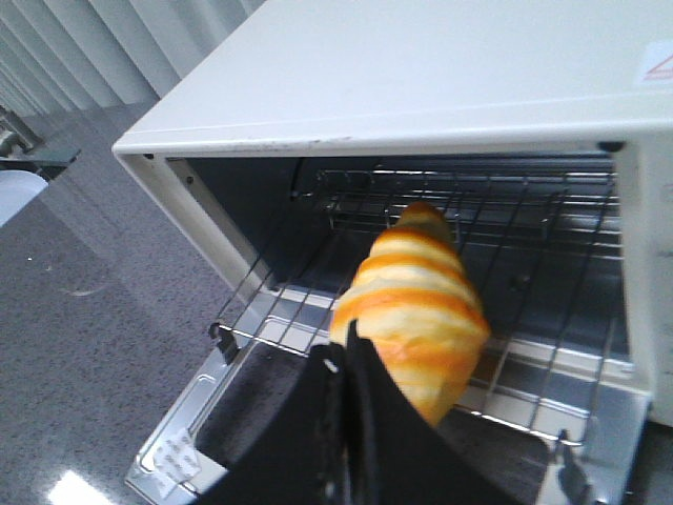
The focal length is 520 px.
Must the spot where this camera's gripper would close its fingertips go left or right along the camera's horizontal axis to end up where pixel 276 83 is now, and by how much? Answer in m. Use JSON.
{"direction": "left", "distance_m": 0.034}

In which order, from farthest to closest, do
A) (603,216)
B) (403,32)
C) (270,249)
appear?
(270,249)
(603,216)
(403,32)

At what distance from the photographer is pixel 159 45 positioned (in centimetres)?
93.2

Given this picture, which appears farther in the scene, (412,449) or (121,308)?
(121,308)

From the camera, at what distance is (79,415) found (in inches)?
19.04

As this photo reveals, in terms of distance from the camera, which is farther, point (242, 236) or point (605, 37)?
point (242, 236)

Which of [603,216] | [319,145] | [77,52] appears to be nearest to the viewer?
[319,145]

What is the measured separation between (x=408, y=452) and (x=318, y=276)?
1.182 feet

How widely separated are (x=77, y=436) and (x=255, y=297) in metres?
0.212

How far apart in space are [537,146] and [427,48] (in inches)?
3.58

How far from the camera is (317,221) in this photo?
0.444 m

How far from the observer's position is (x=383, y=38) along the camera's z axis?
26.6 cm

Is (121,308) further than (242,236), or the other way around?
(121,308)

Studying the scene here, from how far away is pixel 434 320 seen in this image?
9.41 inches

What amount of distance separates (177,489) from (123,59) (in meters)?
0.910

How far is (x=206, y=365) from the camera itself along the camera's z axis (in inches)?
15.63

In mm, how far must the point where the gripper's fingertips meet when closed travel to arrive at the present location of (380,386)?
27

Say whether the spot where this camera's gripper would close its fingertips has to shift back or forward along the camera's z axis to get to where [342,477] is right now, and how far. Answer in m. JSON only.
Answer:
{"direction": "back", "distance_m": 0.032}

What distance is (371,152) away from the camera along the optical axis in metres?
0.210

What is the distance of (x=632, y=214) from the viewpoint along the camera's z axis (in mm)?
173

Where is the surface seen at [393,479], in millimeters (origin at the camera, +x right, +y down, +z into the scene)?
(8, 30, 65)

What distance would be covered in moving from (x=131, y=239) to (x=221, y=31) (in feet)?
1.219

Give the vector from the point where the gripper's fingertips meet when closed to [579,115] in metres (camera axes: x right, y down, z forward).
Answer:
(0.073, -0.070, 0.044)

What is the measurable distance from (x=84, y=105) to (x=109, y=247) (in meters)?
0.671

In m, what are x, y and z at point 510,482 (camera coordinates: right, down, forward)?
(0.098, 0.133, 0.288)

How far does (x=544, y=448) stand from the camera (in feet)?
0.961

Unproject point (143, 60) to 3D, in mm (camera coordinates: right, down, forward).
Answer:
(-350, -331, 962)
